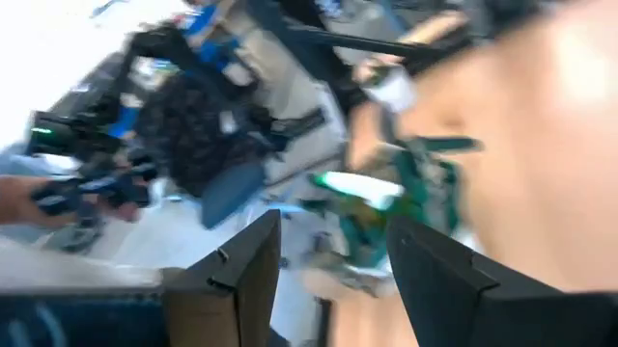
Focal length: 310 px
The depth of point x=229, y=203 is 166.7 cm.
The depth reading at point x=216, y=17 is 456.8 cm.
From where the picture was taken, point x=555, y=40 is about 47.8 cm away.
